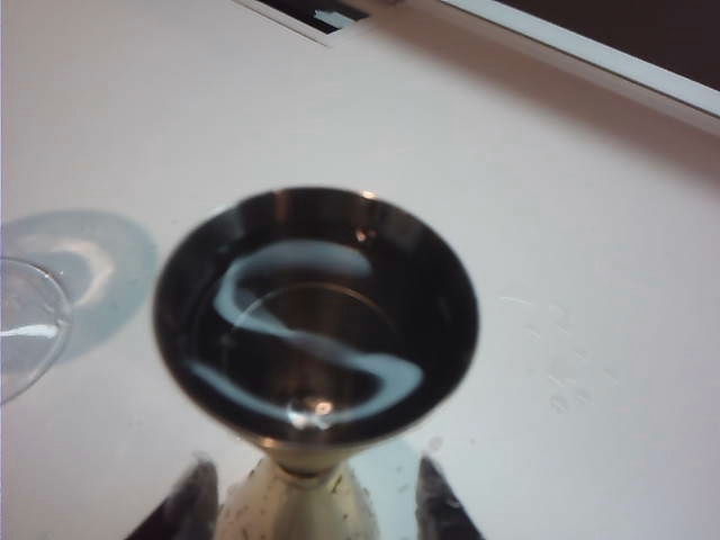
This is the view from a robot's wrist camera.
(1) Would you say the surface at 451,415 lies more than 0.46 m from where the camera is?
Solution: No.
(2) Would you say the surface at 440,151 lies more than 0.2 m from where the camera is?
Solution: Yes.
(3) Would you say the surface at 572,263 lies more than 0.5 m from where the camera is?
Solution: No.
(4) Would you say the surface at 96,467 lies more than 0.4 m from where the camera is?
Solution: No.
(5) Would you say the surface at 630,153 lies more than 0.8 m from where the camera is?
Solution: No.
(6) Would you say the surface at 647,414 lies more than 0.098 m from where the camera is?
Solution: Yes.
